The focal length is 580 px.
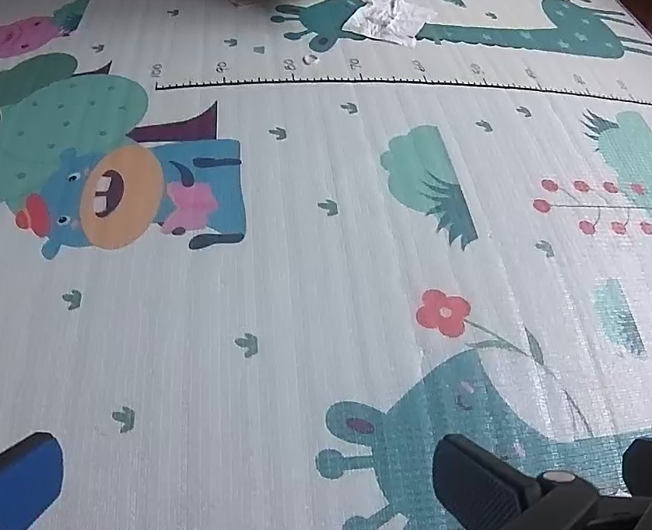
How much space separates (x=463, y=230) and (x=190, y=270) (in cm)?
30.3

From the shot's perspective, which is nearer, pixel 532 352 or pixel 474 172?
pixel 532 352

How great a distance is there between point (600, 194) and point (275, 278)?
44.7cm

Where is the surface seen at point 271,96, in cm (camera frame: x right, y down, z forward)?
(-7.1, -23.2, 76.9)

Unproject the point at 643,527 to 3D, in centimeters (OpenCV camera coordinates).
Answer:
(5.1, 3.9, 7.4)

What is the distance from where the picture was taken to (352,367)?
0.53m

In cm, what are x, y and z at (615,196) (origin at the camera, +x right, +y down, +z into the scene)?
(39.0, -9.6, 70.5)

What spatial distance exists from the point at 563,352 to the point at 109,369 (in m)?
0.45

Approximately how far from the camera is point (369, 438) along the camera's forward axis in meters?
0.48

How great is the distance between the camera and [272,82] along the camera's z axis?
2.597ft

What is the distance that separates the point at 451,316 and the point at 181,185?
33.7 cm

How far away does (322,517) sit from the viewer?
43.8 cm

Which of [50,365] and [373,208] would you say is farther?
[373,208]

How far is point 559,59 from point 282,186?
0.59 metres

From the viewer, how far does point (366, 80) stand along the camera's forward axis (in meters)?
0.81

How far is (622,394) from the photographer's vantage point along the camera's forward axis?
526 mm

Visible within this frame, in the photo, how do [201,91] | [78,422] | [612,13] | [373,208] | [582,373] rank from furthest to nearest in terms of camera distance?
[612,13] → [201,91] → [373,208] → [582,373] → [78,422]

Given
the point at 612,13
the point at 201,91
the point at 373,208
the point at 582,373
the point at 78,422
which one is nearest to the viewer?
the point at 78,422

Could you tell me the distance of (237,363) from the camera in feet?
1.71

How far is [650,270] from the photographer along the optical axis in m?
0.63

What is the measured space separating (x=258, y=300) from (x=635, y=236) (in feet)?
1.58

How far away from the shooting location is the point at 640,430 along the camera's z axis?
1.646 ft
